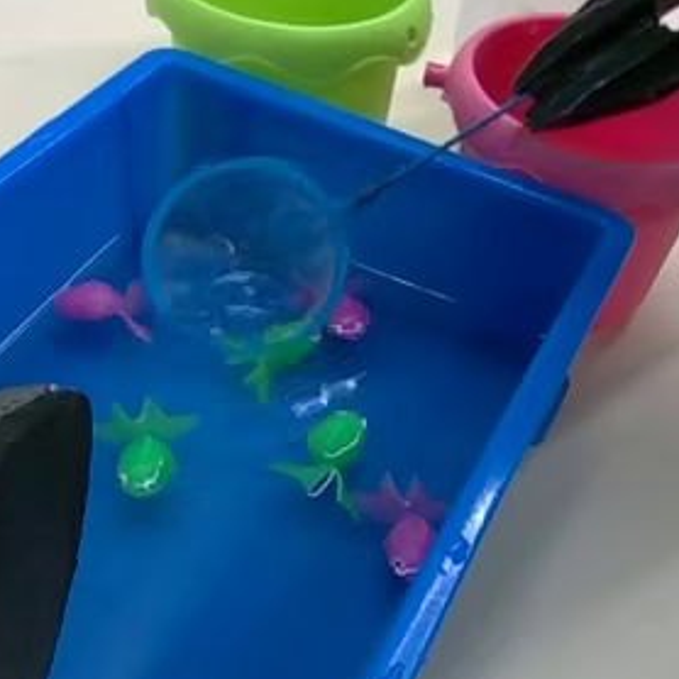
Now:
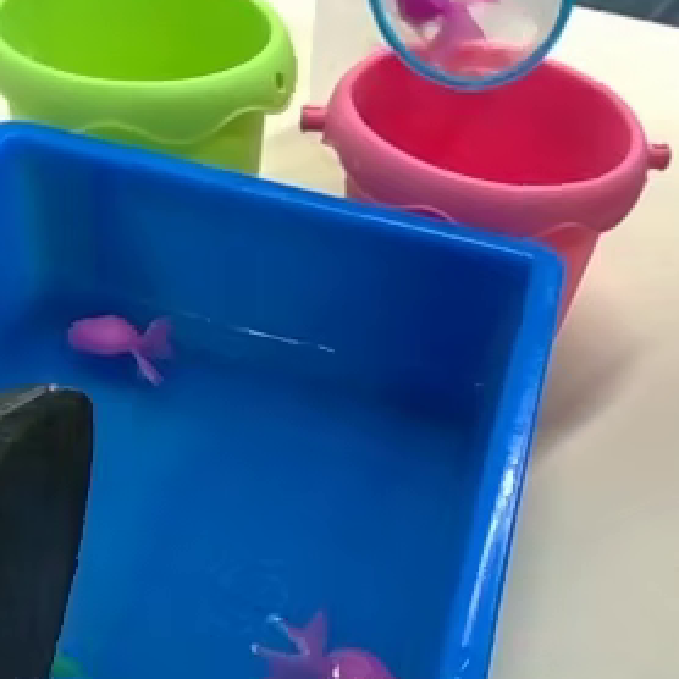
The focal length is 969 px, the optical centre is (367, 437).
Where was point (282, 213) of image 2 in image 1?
[392, 156]
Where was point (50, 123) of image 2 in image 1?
[201, 53]
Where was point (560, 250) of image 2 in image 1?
[639, 222]
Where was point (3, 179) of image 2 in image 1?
[154, 99]
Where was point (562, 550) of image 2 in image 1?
[596, 496]
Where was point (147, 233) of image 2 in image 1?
[271, 161]
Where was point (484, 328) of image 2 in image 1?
[557, 284]
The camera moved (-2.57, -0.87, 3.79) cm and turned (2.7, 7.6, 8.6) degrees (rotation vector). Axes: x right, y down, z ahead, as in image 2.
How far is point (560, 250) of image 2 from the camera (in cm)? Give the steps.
In image 1: (639, 222)
Lens distortion: small
With the camera's turn undone = (639, 222) rotated by (-2.7, -7.6, -8.6) degrees = (473, 247)
Parallax in x = 473 - 560 = -87 px
Pixels from centre = 473 - 367 = 106 px
Depth = (focal length * move right - pixels from centre * move ahead) / parallax = (969 * (-2.57) - 106 * 3.79) / (-87) = (-2490.33 - 401.74) / (-87) = -2892.07 / (-87) = 33.2 cm
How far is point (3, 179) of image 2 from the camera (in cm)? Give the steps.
In image 1: (154, 99)
Lens distortion: small
With the camera's turn undone = (154, 99) rotated by (-2.7, -7.6, -8.6) degrees = (-28, 182)
Parallax in x = -28 - 3 = -31 px
Pixels from centre = -28 - 367 = -395 px
Depth = (focal length * move right - pixels from centre * move ahead) / parallax = (969 * (-2.57) - (-395) * 3.79) / (-31) = (-2490.33 - (-1497.05)) / (-31) = -993.28 / (-31) = 32.0 cm
